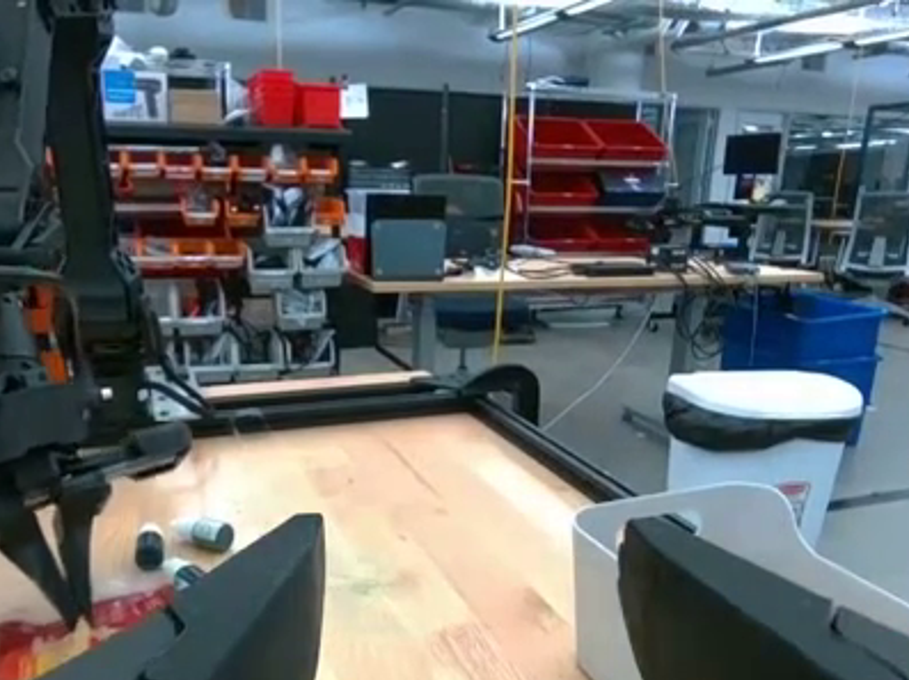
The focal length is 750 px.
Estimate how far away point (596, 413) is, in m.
3.199
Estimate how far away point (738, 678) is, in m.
0.076
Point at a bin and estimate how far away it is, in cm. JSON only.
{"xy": [756, 424], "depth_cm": 162.2}
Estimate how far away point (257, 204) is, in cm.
217.1
